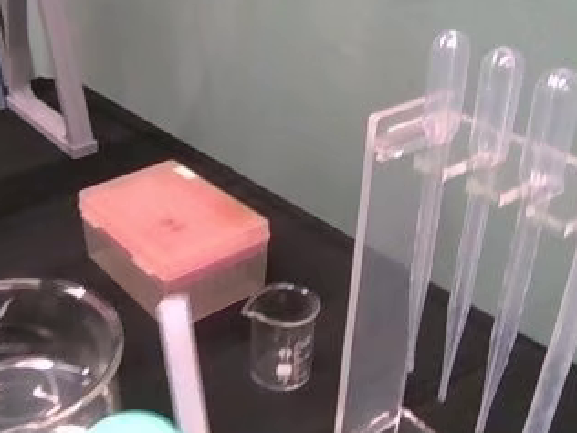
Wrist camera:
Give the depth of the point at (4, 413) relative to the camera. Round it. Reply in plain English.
Roughly 30 centimetres from the viewpoint.

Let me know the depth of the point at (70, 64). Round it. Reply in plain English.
It's 64 centimetres away.

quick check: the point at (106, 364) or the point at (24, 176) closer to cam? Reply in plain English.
The point at (106, 364) is nearer the lens.

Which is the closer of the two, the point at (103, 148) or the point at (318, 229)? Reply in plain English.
That's the point at (318, 229).

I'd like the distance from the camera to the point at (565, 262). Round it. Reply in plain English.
Roughly 71 centimetres.

